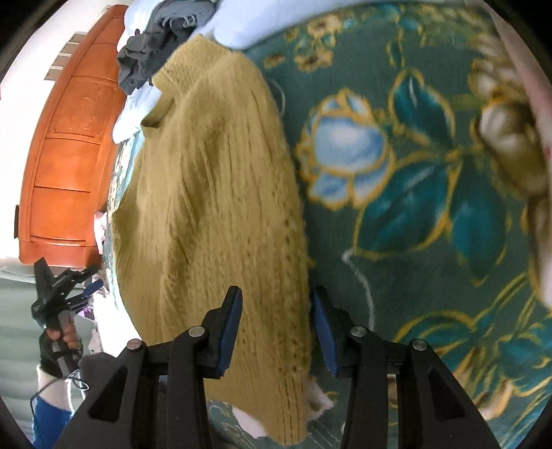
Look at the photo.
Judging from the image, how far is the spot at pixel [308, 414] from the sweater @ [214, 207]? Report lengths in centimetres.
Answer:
Estimated: 18.5 centimetres.
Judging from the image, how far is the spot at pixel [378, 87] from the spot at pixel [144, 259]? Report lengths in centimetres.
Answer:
Estimated: 34.8 centimetres.
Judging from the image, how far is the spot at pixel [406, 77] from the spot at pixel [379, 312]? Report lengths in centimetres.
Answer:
Estimated: 14.7 centimetres.
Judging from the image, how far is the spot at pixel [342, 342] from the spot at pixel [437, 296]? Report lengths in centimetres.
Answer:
Estimated: 5.4 centimetres.
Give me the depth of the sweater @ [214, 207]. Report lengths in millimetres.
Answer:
Approximately 176 millimetres.
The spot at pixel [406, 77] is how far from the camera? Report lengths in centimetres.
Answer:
9.0 centimetres, roughly.
